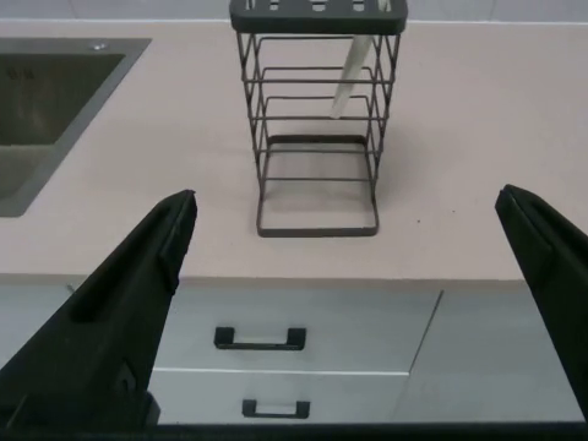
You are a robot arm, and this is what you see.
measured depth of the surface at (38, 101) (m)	0.732
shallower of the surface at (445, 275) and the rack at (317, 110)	surface at (445, 275)
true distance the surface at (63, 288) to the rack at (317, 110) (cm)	35.6
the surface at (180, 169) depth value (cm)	45.5
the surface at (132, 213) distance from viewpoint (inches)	16.2
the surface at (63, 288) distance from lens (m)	0.397
